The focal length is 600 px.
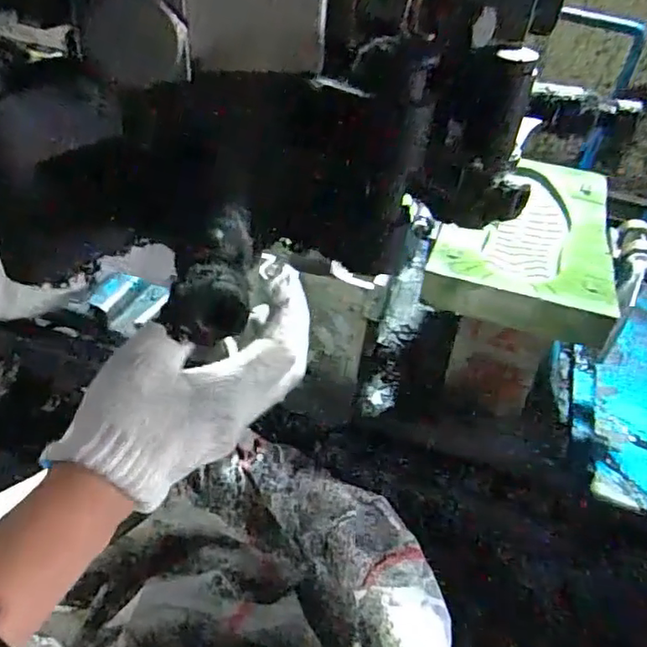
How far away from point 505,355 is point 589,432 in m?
0.13

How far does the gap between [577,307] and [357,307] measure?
193mm

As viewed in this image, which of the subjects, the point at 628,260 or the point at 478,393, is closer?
the point at 628,260

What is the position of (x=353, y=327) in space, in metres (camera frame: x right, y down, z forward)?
(0.029, 0.004, 0.581)

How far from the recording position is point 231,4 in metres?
0.18

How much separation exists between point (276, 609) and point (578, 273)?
0.70m

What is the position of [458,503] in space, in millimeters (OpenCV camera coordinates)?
(164, 219, 723)

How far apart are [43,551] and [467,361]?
49.8cm

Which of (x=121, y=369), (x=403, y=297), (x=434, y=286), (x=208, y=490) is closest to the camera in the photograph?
(x=121, y=369)

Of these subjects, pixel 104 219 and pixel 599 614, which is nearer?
pixel 104 219

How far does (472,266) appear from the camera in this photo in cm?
55.6

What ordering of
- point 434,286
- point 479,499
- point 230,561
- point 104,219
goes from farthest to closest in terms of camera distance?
point 230,561 > point 479,499 > point 434,286 > point 104,219

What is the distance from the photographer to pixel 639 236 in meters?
0.62

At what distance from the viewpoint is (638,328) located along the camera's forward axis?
875mm

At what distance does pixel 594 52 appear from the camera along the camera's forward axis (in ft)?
4.28

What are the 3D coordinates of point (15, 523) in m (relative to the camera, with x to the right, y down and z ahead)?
(-0.147, 0.095, 0.281)

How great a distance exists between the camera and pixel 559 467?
2.171 ft

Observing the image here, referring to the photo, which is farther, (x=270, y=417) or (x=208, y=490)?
(x=270, y=417)

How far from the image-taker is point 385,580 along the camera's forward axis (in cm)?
56.2

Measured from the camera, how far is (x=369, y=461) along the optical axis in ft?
2.38

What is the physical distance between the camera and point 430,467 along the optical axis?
713 mm

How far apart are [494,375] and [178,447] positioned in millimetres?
450

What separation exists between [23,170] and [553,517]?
0.68m
